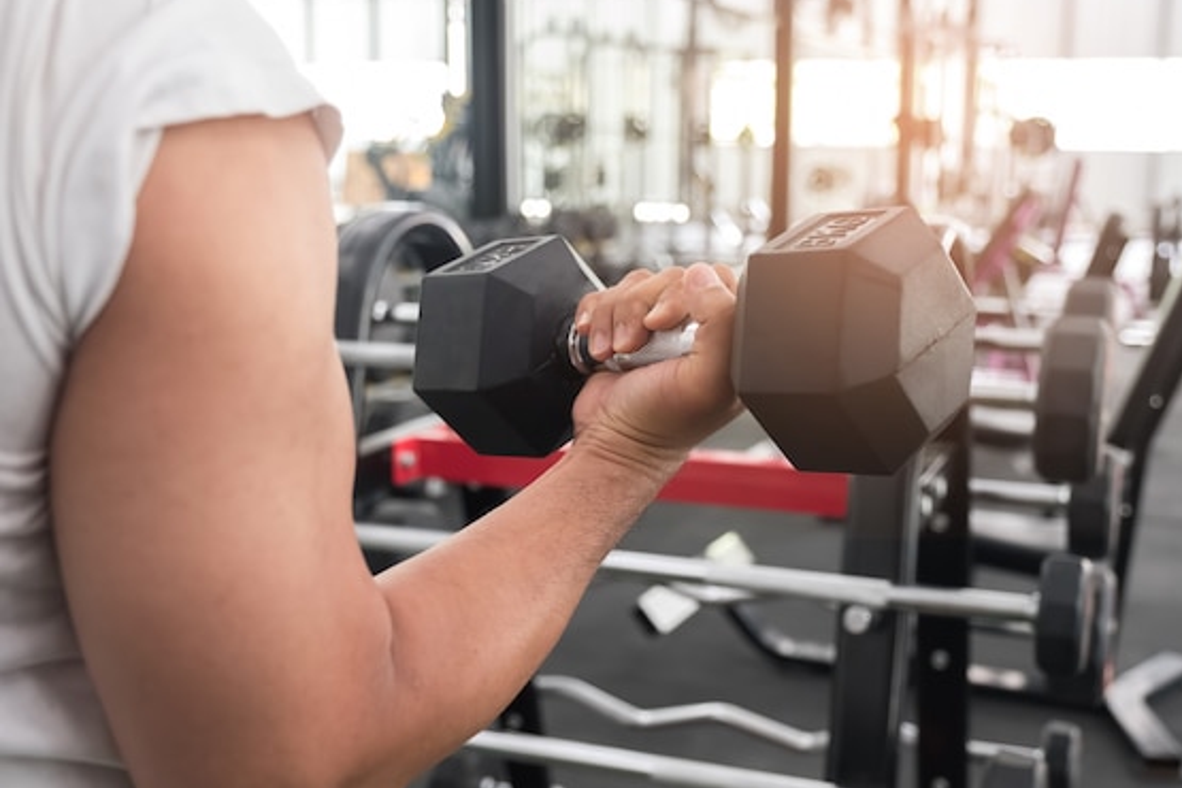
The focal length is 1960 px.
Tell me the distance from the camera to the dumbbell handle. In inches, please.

43.2 in

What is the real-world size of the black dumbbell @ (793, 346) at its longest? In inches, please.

11.5 in

